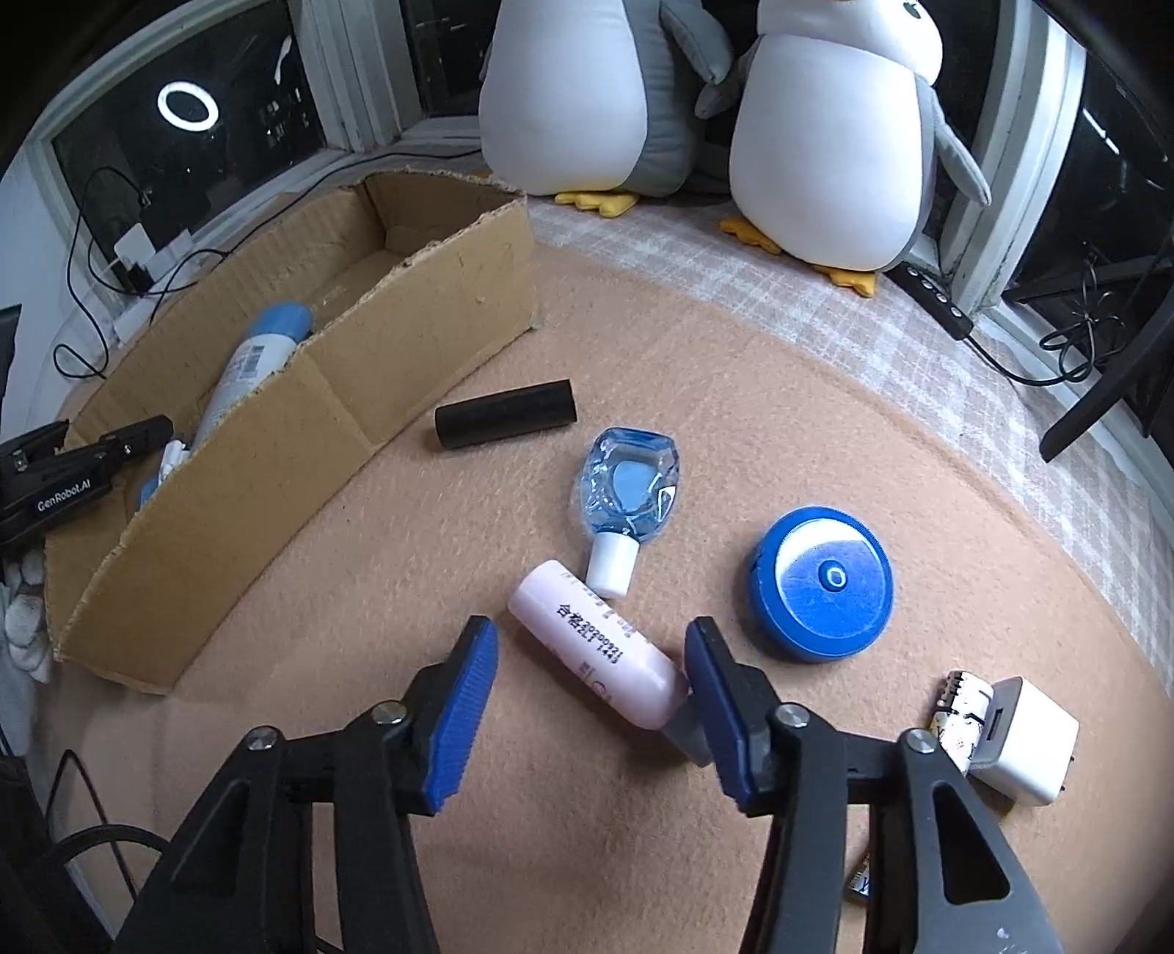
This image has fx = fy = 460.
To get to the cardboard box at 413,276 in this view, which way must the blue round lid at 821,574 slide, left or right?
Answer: Left.
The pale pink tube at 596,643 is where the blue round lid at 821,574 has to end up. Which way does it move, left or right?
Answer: Left.
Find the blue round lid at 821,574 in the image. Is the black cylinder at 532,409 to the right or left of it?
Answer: Left.
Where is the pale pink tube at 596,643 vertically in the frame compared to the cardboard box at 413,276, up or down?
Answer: Down.
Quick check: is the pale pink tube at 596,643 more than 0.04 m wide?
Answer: No.
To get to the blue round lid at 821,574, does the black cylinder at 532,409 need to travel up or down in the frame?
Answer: Down.
